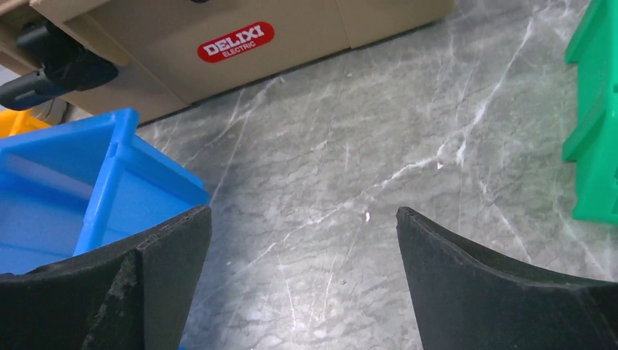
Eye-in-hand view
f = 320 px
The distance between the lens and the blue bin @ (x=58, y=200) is 12.2 inches.
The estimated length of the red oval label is 3.1 inches.
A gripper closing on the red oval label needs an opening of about 0.8 inches.
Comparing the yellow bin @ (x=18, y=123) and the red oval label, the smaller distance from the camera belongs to the red oval label.
